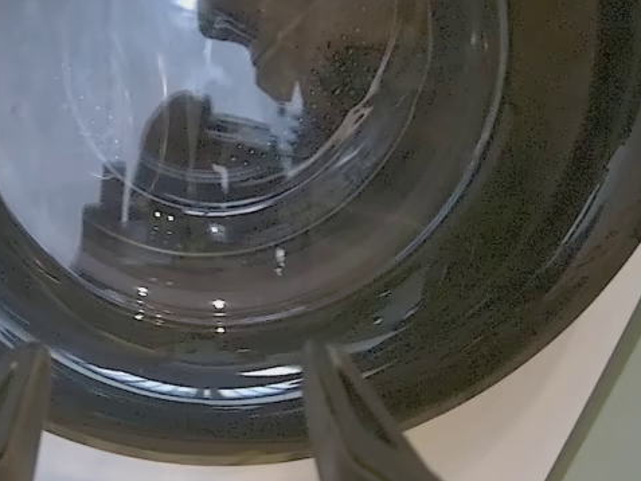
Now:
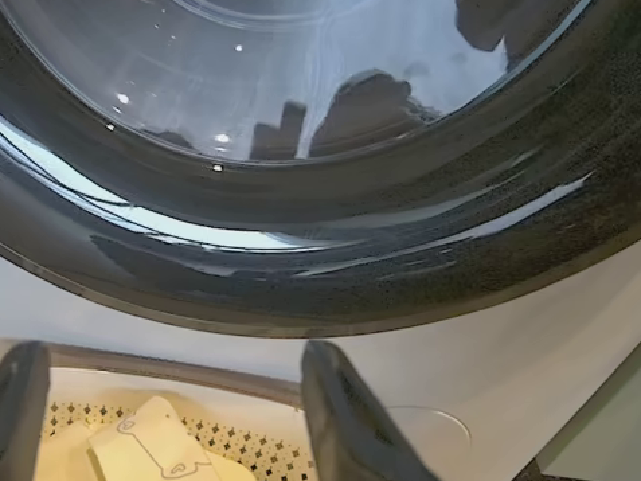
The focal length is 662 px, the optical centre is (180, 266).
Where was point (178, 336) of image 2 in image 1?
[186, 473]
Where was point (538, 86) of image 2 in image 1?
[447, 242]
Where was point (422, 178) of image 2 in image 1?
[372, 320]
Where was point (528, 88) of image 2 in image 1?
[440, 244]
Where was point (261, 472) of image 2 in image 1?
out of view
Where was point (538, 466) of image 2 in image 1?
out of view
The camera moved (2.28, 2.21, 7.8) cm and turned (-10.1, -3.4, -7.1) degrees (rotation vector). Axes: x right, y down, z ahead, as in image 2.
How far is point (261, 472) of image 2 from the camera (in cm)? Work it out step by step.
Same point in image 1: out of view, so can't triangulate
Depth ≈ 50.5 cm
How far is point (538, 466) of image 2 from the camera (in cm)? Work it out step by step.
Same point in image 1: out of view, so can't triangulate
Depth ≈ 53.7 cm
